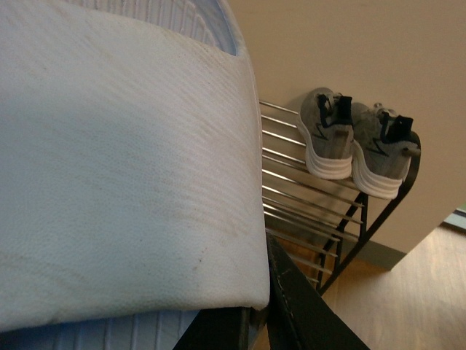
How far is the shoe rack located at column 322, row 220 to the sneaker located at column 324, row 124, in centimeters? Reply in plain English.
The shoe rack located at column 322, row 220 and the sneaker located at column 324, row 124 sit about 42.1 cm from each other.

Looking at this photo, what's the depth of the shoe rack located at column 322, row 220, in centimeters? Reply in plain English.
Relative to the camera, the shoe rack located at column 322, row 220 sits at a depth of 85.0 cm.

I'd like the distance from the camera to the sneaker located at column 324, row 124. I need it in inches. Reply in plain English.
The sneaker located at column 324, row 124 sits 19.9 in from the camera.

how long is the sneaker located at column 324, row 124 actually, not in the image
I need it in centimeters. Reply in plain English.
The estimate for the length of the sneaker located at column 324, row 124 is 16.6 cm.

